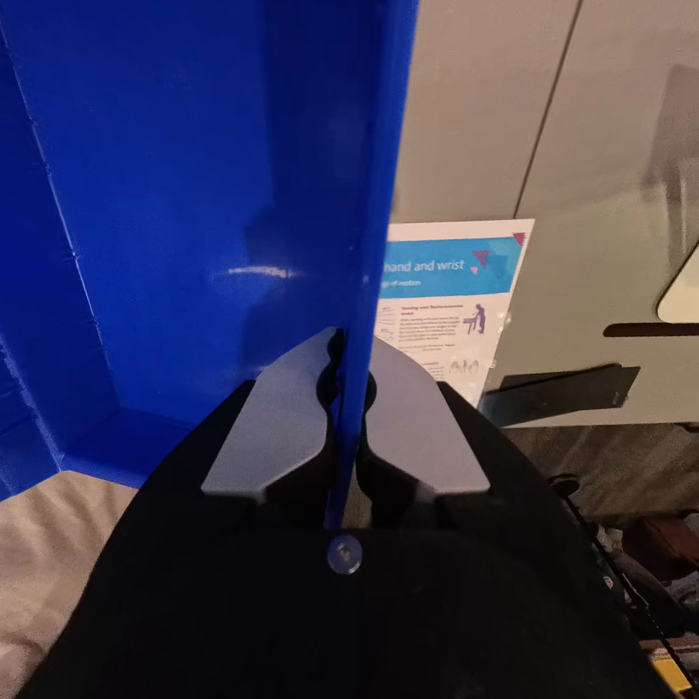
Need depth of the blue plastic bin at <170, 189> from the camera.
(A) 6.9 centimetres
(B) 14.9 centimetres
B

Roughly how far is the point at <675, 584> from the point at <472, 215> in the actual scene?
(A) 205.8 centimetres
(B) 355.8 centimetres
B

Let me know the depth of the point at <472, 215>.
(A) 41.3 centimetres
(B) 23.7 centimetres
(C) 7.8 centimetres
(D) 13.6 centimetres
B

What is the Euclidean distance between the grey cabinet at <567, 132> and the printed leaflet at <450, 302>?
(A) 10.9 centimetres
(B) 5.3 centimetres
(C) 15.6 centimetres
(D) 7.6 centimetres
C

